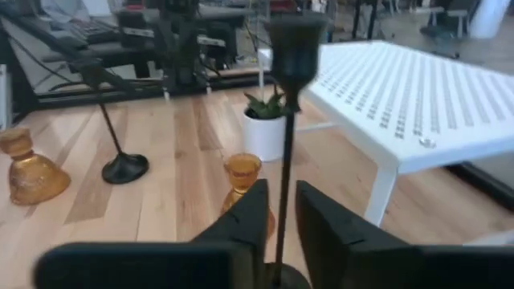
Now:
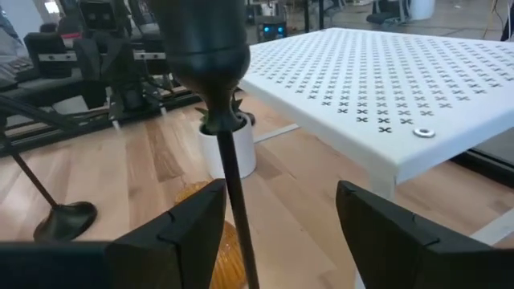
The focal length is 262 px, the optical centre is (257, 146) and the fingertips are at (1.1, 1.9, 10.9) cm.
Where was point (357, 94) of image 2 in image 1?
[385, 106]
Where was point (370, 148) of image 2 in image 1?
[383, 147]
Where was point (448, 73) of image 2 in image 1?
[467, 102]
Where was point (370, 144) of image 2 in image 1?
[384, 144]
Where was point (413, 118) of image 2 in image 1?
[423, 131]
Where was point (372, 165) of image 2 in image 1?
[382, 159]
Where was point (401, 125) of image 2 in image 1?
[412, 134]
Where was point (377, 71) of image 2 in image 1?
[407, 90]
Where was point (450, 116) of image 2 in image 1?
[453, 135]
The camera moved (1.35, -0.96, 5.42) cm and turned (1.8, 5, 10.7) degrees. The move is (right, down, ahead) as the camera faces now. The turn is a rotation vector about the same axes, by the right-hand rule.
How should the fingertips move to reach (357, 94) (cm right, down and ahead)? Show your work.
Same point in image 1: (385, 106)
Lens distortion: small
Corrected for the turn = (385, 106) rotated by (-1.8, -5, -10.7) degrees = (349, 96)
Shift in x = 349 - 357 = -8 px, too small to triangulate
Estimated depth ≈ 18.2 cm
Right of the camera = (x - centre x) × depth / focal length = (357 - 257) × 18.2 / 262 = 6.9 cm
Down from the camera = (y - centre y) × depth / focal length = (94 - 146) × 18.2 / 262 = -3.6 cm
From the fingertips = (right, down, depth) - fingertips = (6.9, -3.6, 18.2) - (1.1, 1.9, 10.9) = (5.8, -5.5, 7.3) cm
Between the fingers? no
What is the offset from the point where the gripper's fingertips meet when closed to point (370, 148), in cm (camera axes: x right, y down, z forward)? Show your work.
Same point in image 1: (383, 147)
Lens distortion: small
Corrected for the turn = (383, 147) rotated by (-1.8, -5, -10.7) degrees = (355, 135)
Shift in x = 355 - 370 = -15 px
Pixels from centre = 355 - 257 = 98 px
Depth = (focal length × move right - pixels from centre × move ahead) / shift = (262 × 1.35 - 98 × 5.42) / (-15) = (353.7 - 531.16) / (-15) = -177.46 / (-15) = 11.8 cm
Right of the camera = (x - centre x) × depth / focal length = (370 - 257) × 11.8 / 262 = 5.1 cm
Down from the camera = (y - centre y) × depth / focal length = (148 - 146) × 11.8 / 262 = 0.1 cm
From the fingertips = (right, down, depth) - fingertips = (5.1, 0.1, 11.8) - (1.1, 1.9, 10.9) = (4.0, -1.8, 0.9) cm
Between the fingers? maybe
